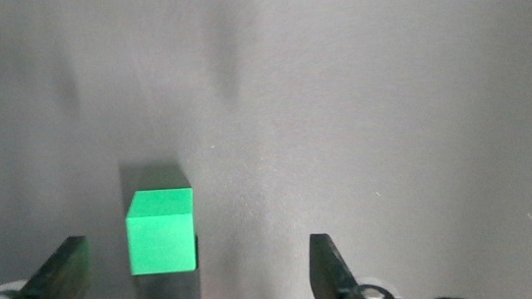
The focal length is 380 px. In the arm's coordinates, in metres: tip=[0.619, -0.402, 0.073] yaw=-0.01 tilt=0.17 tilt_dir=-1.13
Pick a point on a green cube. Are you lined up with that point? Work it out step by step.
Green cube: pixel (160, 217)
Going straight down, the gripper lands at: (198, 186)
Offset right in the picture ≈ -0.020 m
Offset up in the picture ≈ 0.002 m
Picture right, in the arm's axes = (cos(yaw), sin(yaw)) = (cos(-0.01), sin(-0.01)) = (1.000, -0.010)
Picture up, in the arm's axes = (-sin(yaw), cos(yaw)) = (0.010, 1.000)
Move = offset right · picture right + offset up · picture up = -0.020 · (1.000, -0.010) + 0.002 · (0.010, 1.000) = (-0.020, 0.002) m
Target = tip + move = (0.619, -0.402) + (-0.020, 0.002) = (0.599, -0.400) m
Length of the move = √((-0.020)² + 0.002²) = 0.02010 m
Lined up (within 0.02 m)? 0.02010 ≥ 0.02, so no
